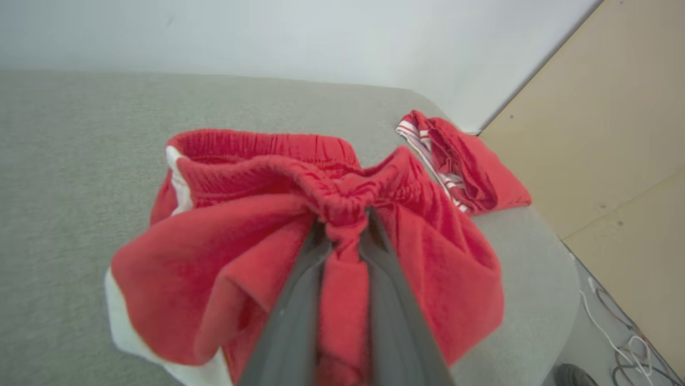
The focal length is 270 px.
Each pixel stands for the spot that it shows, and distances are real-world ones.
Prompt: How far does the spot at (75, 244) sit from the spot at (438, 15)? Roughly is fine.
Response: around 76 cm

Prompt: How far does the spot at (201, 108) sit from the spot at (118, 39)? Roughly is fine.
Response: around 23 cm

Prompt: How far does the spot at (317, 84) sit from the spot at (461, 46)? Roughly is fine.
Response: around 55 cm

